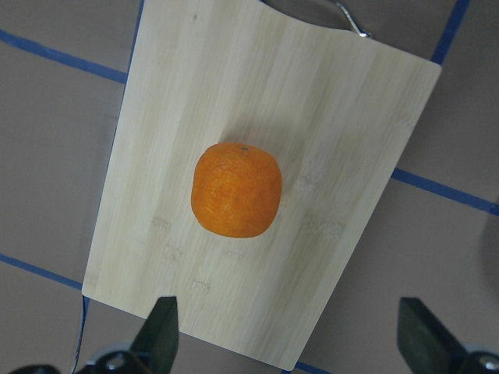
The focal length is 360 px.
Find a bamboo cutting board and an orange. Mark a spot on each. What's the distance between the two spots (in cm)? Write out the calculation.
Bamboo cutting board: pixel (231, 70), depth ≈ 28.2 cm
Orange: pixel (238, 181), depth ≈ 24.9 cm
Gap across the image ≈ 8.7 cm
Depth gap = 28.2 - 24.9 = 3.3 cm
Straight-line distance = sqrt(gap across the image^2 + depth gap^2) = sqrt(8.7^2 + 3.3^2) = 9.3 cm
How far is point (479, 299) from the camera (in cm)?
32.7
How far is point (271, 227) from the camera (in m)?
0.32
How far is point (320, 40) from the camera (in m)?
0.27
